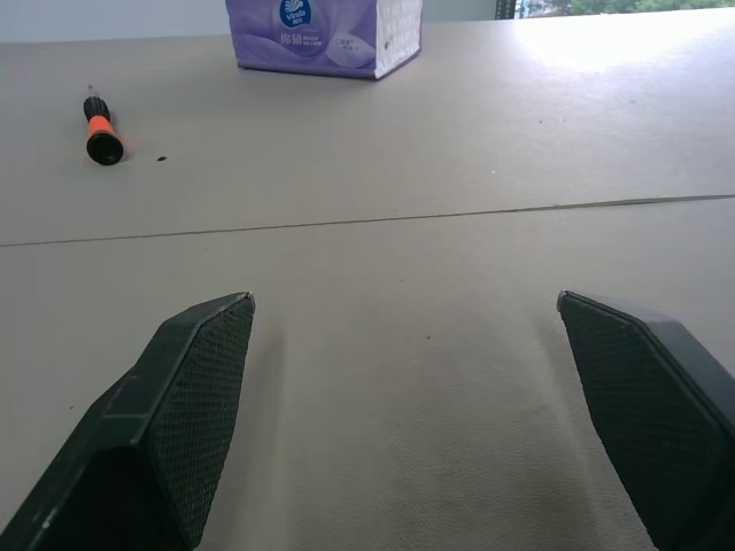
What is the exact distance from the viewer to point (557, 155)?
209mm

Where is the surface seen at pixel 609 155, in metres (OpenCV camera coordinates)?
(0.112, -0.056, 0.207)

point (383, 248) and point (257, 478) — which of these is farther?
point (383, 248)

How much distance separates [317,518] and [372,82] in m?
0.290

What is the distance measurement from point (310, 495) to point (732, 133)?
26.5 centimetres

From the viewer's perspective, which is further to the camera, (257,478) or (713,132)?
(713,132)

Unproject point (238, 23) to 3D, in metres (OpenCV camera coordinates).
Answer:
(-0.091, -0.180, 0.316)

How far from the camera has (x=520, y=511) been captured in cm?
8.6

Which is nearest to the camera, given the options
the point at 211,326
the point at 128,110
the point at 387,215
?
the point at 211,326

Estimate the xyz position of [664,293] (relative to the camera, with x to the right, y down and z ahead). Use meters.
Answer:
(0.088, 0.005, 0.132)

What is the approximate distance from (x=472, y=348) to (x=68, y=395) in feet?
0.336

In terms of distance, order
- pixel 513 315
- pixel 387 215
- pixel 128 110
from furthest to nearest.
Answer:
pixel 128 110, pixel 387 215, pixel 513 315

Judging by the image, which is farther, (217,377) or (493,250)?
(493,250)

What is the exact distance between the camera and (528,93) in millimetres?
281

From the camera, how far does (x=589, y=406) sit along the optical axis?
97 mm

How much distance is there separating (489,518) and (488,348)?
4.4cm

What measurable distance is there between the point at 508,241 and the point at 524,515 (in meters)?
0.093

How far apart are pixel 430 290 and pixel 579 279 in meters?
0.047

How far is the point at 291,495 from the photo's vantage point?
0.091 m

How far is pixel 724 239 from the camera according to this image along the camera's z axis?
0.153m

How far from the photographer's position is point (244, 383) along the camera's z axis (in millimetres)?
112

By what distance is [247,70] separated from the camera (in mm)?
354

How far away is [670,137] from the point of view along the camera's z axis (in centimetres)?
22.3
